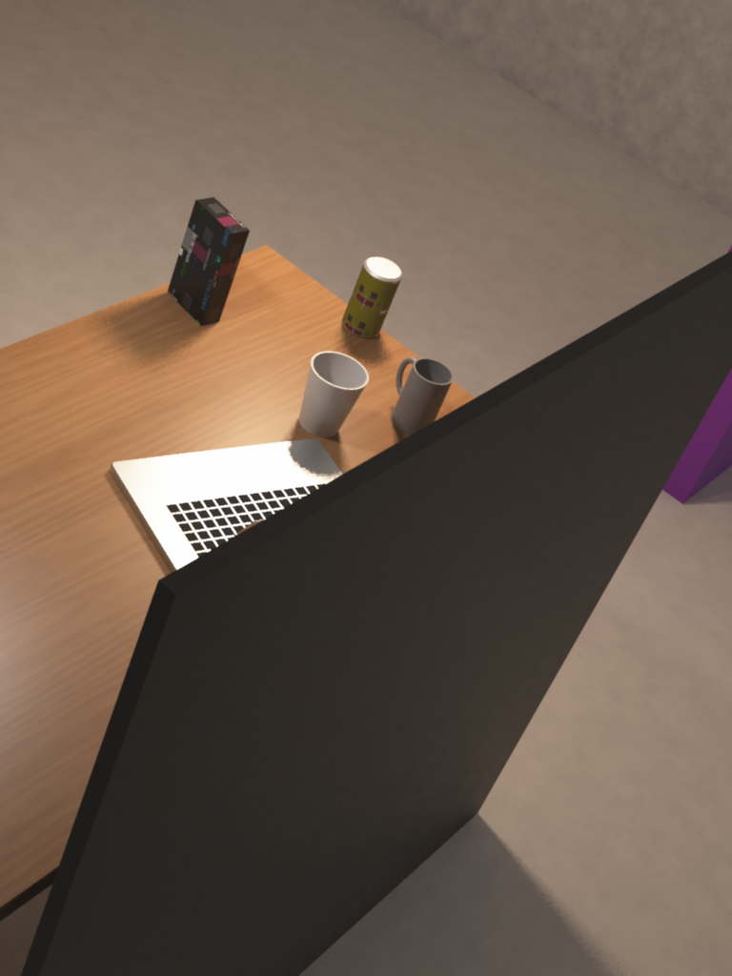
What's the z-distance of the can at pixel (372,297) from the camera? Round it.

Approx. 2.8 m

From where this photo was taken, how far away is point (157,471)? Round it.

Approx. 2.4 m

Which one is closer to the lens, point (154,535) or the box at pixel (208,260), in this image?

Point (154,535)

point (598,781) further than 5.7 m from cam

No

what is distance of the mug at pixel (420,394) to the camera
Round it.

Approx. 2.6 m

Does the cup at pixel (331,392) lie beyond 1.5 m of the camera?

Yes

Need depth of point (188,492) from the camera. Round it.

Approx. 2.4 m

